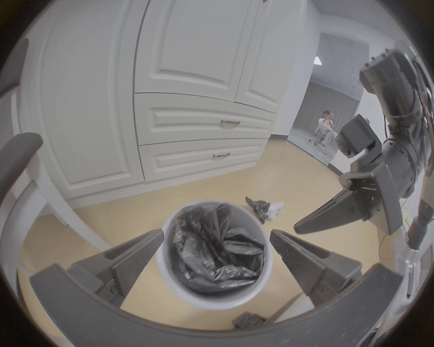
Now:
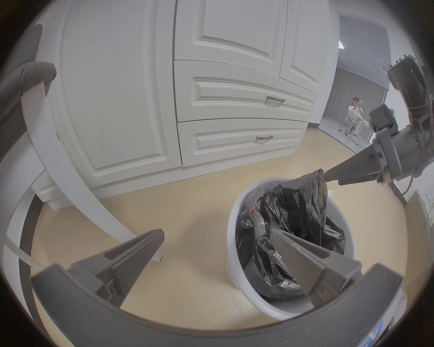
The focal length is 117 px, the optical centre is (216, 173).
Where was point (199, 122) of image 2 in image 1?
[158, 145]
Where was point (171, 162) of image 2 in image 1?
[134, 178]
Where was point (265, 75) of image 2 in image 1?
[219, 101]
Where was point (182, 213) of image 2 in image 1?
[145, 222]
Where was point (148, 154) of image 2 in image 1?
[115, 171]
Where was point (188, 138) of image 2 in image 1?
[149, 158]
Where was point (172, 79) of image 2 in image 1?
[132, 110]
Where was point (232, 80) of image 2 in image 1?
[186, 108]
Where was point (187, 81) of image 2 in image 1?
[146, 111]
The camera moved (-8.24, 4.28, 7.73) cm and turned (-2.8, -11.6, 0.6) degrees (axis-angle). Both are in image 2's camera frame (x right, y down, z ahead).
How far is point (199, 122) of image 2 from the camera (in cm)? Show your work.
Match in image 1: (158, 145)
Lens distortion: too large to triangulate
Depth ≈ 37.4 cm
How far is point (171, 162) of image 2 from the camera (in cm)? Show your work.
Match in image 1: (134, 178)
Lens distortion: too large to triangulate
Depth ≈ 42.9 cm
